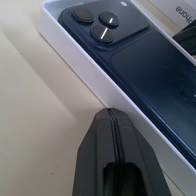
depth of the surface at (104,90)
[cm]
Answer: 9.7 centimetres
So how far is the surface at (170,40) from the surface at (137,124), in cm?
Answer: 8.7 centimetres
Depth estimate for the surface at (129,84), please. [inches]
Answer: 3.7 inches
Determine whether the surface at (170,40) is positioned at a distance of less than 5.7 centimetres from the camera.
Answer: no
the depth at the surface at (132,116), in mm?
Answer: 90 millimetres
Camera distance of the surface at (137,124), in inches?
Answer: 3.6 inches
